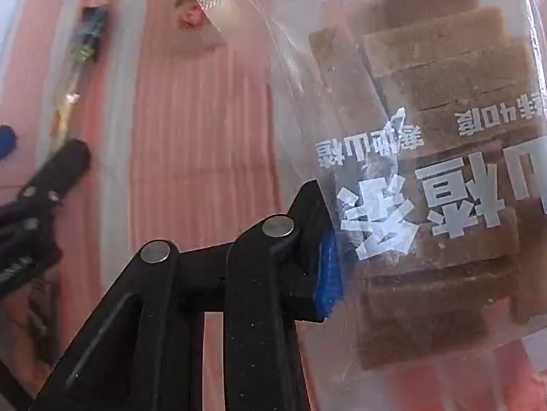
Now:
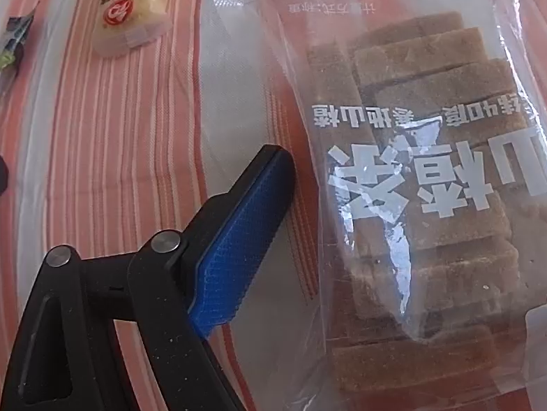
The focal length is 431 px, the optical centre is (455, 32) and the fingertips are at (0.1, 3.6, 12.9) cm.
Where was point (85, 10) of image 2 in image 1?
[159, 4]
